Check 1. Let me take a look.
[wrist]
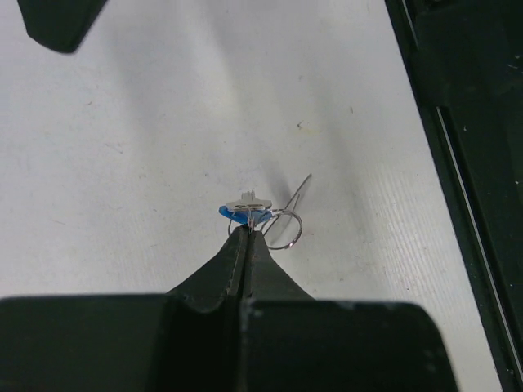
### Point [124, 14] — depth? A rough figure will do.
336 millimetres.

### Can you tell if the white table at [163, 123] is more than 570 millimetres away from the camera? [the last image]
No.

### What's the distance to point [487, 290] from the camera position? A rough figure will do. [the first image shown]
280 millimetres.

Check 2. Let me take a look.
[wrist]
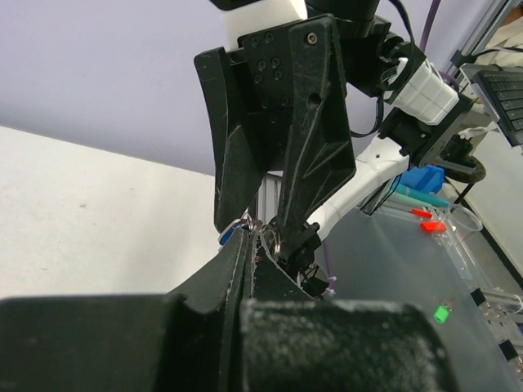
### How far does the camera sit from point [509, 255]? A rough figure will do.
2232 millimetres.

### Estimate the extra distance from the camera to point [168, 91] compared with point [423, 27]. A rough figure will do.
104 millimetres.

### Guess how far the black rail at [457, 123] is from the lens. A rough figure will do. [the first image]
287 millimetres.

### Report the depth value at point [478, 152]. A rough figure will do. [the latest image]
2612 millimetres.

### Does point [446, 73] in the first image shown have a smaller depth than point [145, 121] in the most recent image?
Yes.

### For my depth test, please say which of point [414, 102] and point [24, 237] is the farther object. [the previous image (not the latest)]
Point [24, 237].

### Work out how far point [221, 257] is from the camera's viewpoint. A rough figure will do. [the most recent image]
107 millimetres.

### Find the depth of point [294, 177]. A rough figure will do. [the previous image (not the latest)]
306 millimetres.

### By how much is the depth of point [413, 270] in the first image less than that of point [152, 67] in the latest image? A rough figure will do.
377 millimetres.

